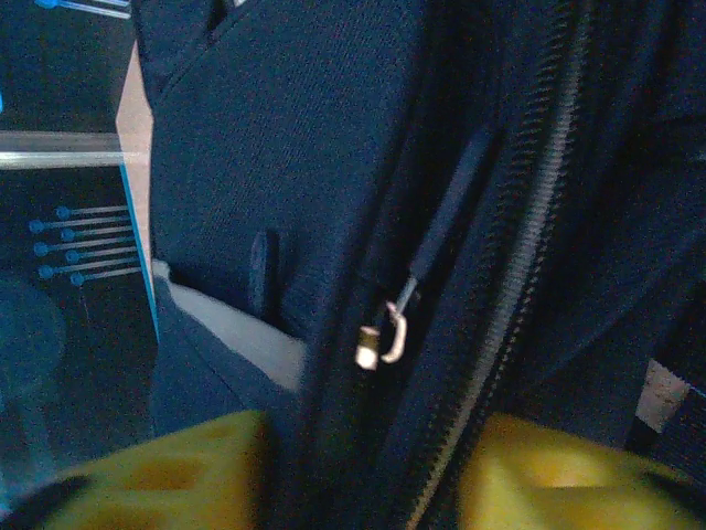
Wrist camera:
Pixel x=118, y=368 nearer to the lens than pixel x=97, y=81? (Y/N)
N
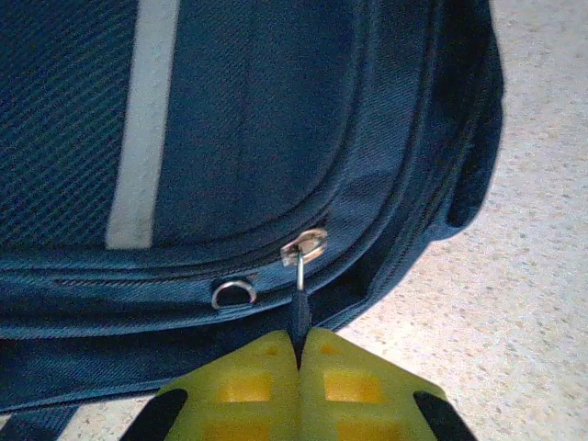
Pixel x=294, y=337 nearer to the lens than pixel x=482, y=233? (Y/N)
Y
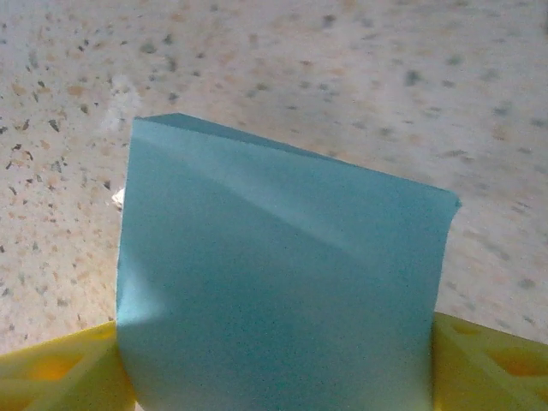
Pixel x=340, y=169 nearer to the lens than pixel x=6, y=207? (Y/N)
Y
